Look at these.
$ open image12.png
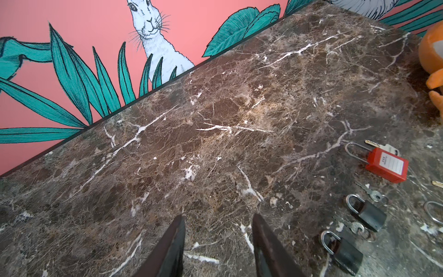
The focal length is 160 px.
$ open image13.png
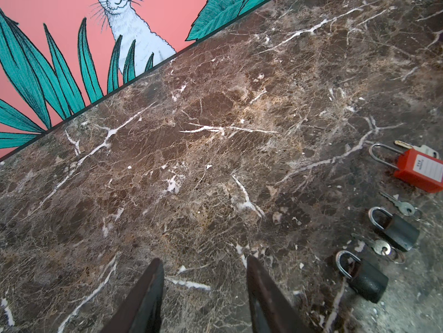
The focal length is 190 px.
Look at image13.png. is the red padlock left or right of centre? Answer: right
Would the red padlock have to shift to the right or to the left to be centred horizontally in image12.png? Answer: left
